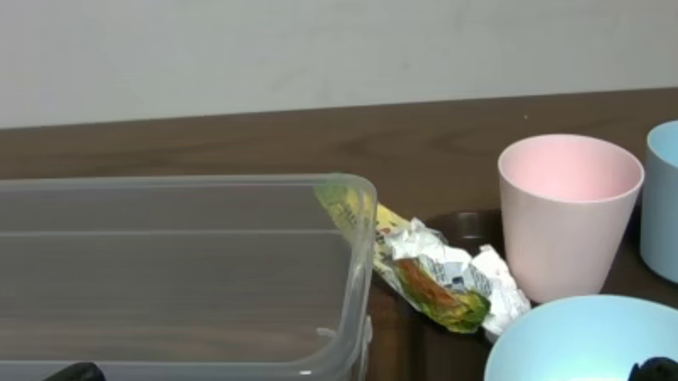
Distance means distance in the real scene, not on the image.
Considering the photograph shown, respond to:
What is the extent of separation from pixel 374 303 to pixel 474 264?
0.071 meters

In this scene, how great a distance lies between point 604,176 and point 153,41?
473mm

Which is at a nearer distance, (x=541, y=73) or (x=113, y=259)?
(x=113, y=259)

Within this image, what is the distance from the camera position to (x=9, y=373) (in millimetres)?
203

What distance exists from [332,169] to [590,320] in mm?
282

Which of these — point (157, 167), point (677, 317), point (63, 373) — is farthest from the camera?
point (157, 167)

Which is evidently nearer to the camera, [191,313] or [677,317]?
[677,317]

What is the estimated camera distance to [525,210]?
28.7 cm

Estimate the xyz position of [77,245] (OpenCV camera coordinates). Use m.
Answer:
(-0.154, 0.033, 0.334)

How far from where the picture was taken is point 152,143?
1.905ft

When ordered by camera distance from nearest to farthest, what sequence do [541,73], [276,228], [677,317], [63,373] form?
[63,373] < [677,317] < [276,228] < [541,73]

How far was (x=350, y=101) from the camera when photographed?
61.3cm

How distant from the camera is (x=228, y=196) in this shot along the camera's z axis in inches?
11.88

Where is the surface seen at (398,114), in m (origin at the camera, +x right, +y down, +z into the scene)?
(0.063, -0.079, 0.578)

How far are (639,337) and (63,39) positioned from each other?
23.67 inches

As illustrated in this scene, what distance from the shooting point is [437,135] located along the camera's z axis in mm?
531

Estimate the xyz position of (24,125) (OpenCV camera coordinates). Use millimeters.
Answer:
(-362, -75, 655)

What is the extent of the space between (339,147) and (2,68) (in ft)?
1.276

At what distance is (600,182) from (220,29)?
419 mm

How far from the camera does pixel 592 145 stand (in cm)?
31.4

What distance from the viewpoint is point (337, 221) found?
0.296 meters

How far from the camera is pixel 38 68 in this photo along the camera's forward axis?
0.619 metres

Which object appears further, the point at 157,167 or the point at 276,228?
the point at 157,167
